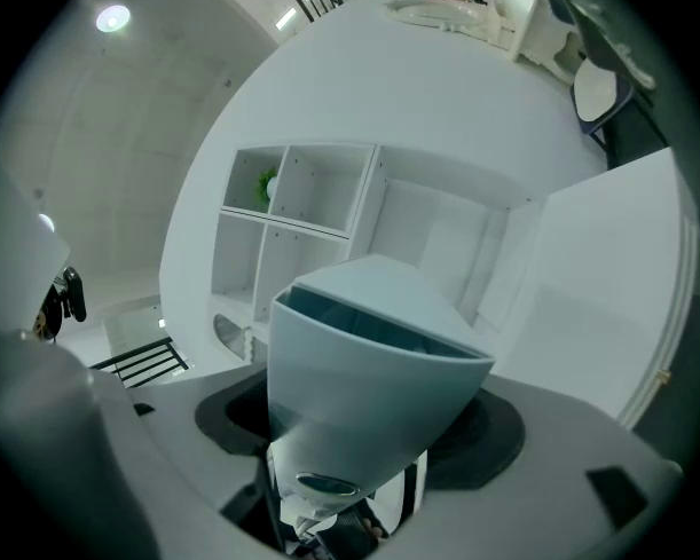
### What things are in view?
File holder, white cabinet, small plant, chair, ceiling lights, black railing

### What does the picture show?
A gripper holds a pale grey file holder in front of an open white cabinet with shelves, one of which has a small green plant.

### For my depth test, please say which of the file at x=368, y=386 and the surface at x=222, y=342 is the farther object.
the surface at x=222, y=342

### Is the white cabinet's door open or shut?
The cabinet's door is open.

### So how far away from us is the surface at x=230, y=251 in this picture?
0.758m

